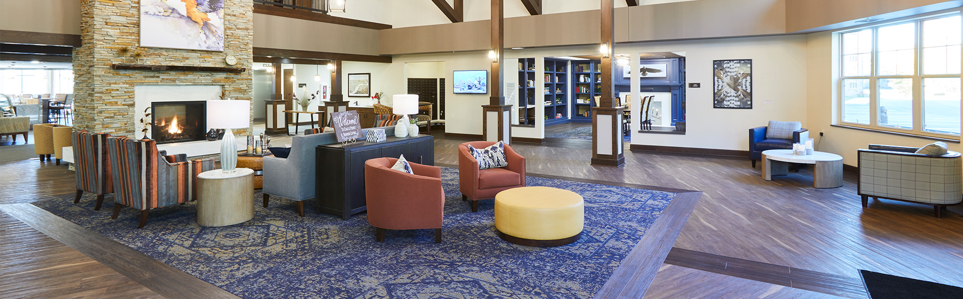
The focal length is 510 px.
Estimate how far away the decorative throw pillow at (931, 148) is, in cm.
511.7
